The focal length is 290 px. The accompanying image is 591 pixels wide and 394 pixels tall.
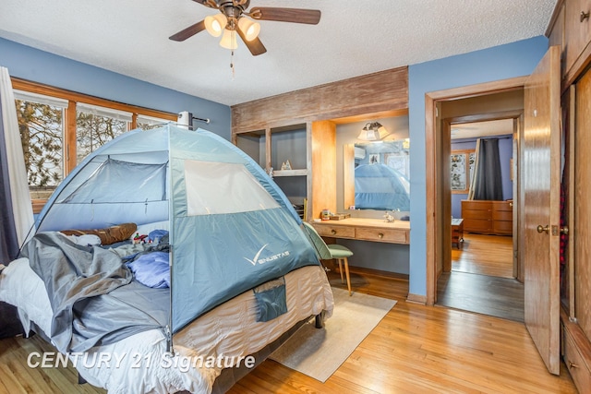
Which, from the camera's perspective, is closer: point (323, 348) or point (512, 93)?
point (323, 348)

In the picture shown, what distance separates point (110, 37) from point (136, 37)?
0.66 ft

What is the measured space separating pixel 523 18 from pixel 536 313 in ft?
6.76

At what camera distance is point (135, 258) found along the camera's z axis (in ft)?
6.89

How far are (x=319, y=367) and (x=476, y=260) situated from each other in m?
3.61

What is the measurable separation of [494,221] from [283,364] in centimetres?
617

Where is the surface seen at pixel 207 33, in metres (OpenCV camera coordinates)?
(-0.67, -1.25, 2.24)

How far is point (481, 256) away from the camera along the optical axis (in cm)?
467

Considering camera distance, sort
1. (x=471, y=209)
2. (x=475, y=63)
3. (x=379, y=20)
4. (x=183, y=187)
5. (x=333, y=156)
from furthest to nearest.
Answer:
(x=471, y=209) → (x=333, y=156) → (x=475, y=63) → (x=379, y=20) → (x=183, y=187)

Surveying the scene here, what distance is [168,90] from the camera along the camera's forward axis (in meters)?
3.50

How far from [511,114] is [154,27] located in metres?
3.71

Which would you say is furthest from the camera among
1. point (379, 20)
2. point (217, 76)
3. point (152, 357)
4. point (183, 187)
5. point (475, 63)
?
point (217, 76)

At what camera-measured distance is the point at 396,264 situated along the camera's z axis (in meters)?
3.62

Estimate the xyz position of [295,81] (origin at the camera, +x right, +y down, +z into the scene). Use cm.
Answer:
(-1, -129, 329)

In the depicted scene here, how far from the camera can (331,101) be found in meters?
3.34

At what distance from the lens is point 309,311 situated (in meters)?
2.09

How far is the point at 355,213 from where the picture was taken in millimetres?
3830

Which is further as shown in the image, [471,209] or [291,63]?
[471,209]

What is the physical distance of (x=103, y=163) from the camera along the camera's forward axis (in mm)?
2654

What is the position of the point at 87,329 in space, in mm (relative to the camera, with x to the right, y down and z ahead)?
(-976, 624, 1376)

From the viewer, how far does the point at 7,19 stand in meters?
2.07

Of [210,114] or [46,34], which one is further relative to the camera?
[210,114]

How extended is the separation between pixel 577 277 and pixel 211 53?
3058mm
